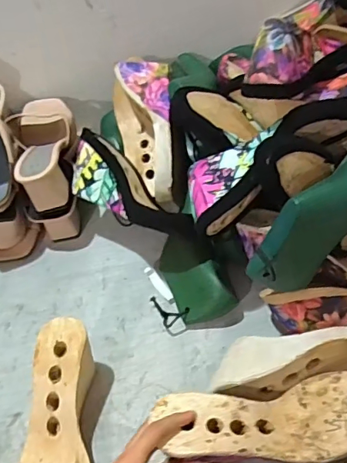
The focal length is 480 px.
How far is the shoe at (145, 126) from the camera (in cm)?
69.0
